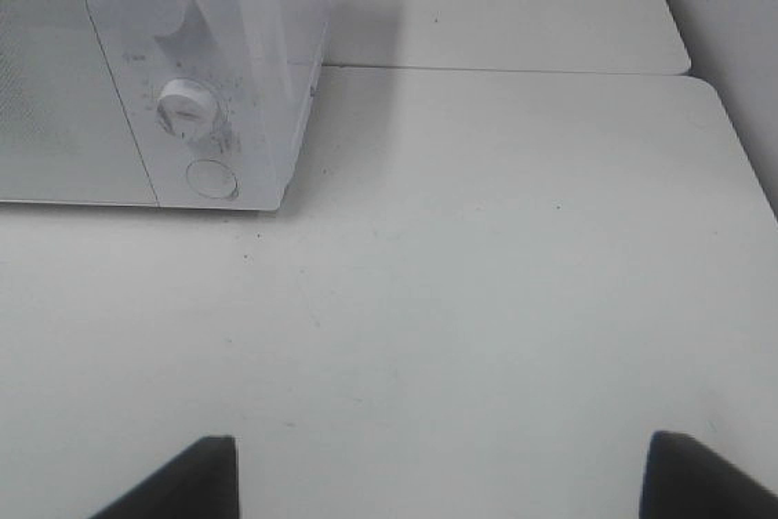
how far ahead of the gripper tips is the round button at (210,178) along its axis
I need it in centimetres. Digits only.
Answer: 41.2
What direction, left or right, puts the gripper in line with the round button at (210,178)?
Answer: left
